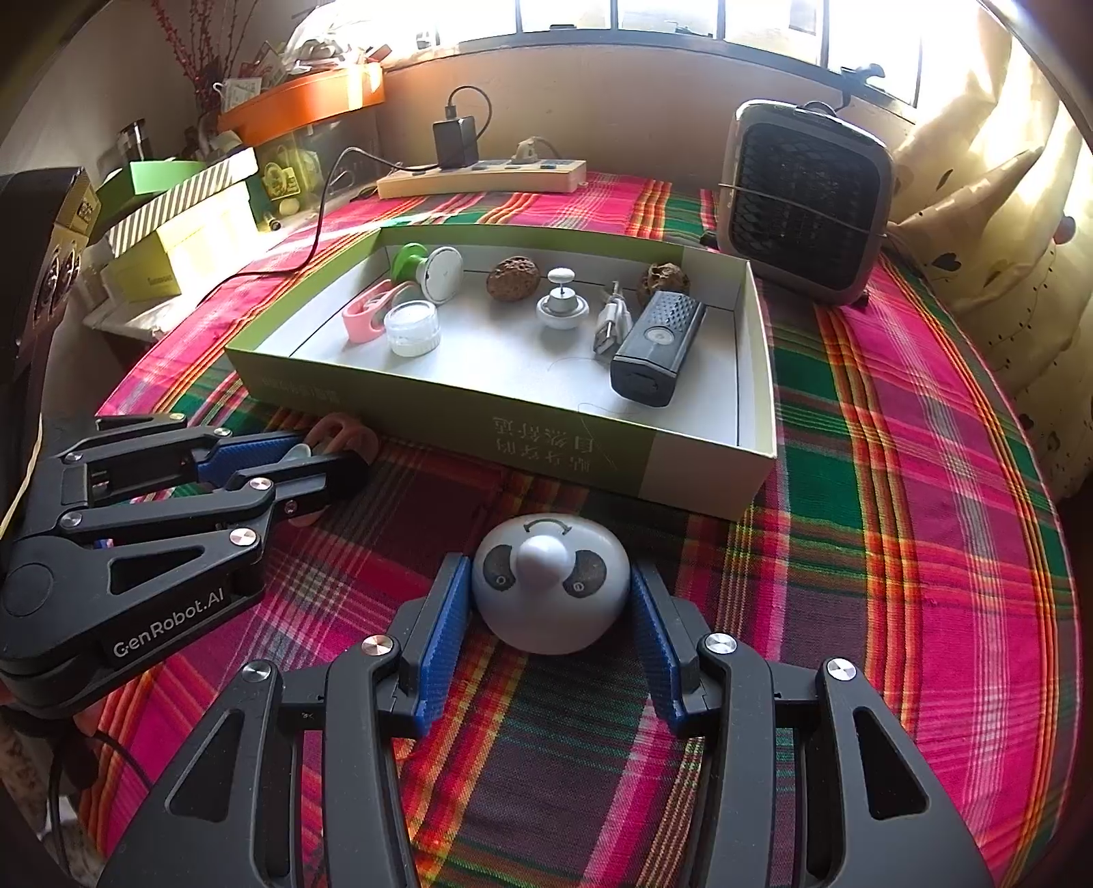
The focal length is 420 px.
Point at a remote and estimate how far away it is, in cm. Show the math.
Position in the image: (650, 356)
Edges: (627, 335), (685, 358)
Span in the image = √((685 − 627)² + (358 − 335)²) = 62 px
Real span ≈ 2.5 cm
Depth = focal length × real span ÷ span in the image = 420 × 2.5 ÷ 62 = 16.9 cm
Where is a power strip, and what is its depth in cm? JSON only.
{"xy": [548, 177], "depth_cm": 37.5}
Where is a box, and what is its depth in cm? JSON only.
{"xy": [639, 448], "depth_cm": 12.2}
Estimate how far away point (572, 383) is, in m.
0.182
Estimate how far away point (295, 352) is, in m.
0.210
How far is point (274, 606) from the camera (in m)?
0.122
